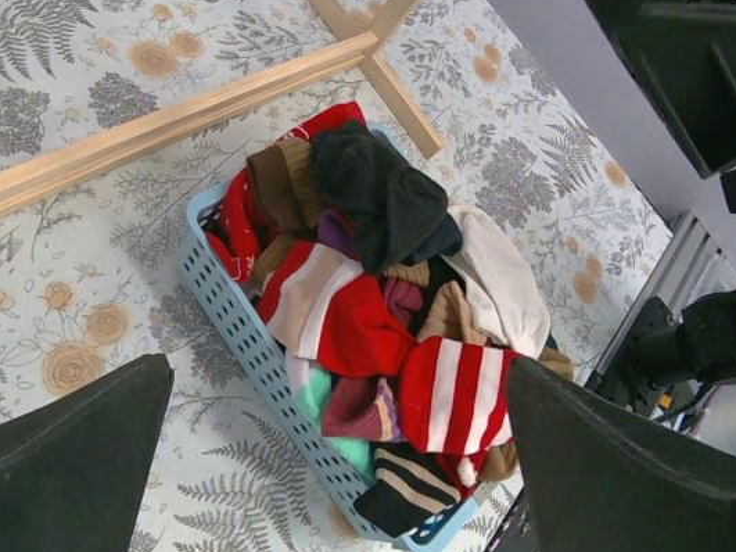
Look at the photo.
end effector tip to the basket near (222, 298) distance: 29.5 cm.
